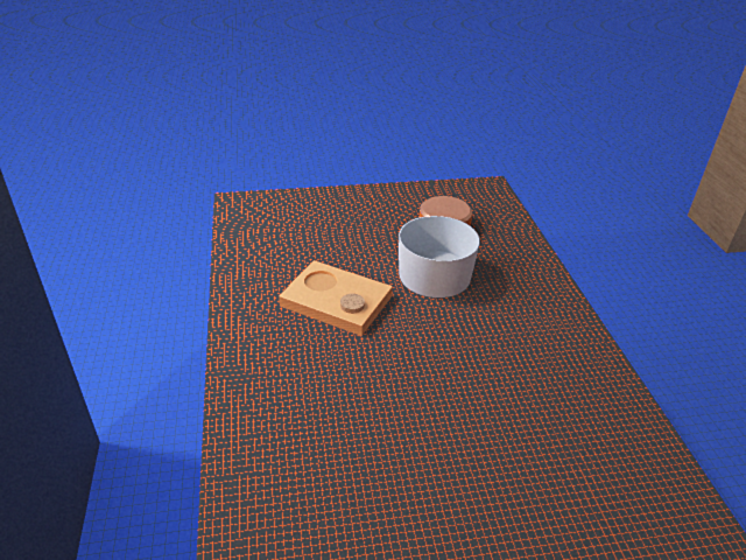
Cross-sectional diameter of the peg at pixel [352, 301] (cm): 3.3 centimeters
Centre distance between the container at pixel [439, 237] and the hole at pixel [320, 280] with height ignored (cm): 17.2 centimeters
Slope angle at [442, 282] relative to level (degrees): 86 degrees
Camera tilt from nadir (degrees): 52 degrees
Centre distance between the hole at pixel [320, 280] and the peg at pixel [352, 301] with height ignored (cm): 7.0 centimeters
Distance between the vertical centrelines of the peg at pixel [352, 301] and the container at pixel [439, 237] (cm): 15.5 centimeters
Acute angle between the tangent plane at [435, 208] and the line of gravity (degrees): 90 degrees
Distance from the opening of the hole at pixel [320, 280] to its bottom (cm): 0.5 centimeters
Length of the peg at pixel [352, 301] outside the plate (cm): 0.8 centimeters
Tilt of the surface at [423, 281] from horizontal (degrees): 86 degrees
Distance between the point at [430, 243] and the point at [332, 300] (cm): 20.0 centimeters
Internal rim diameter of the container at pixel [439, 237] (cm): 11.2 centimeters
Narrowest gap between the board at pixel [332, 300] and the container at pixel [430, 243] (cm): 2.9 centimeters
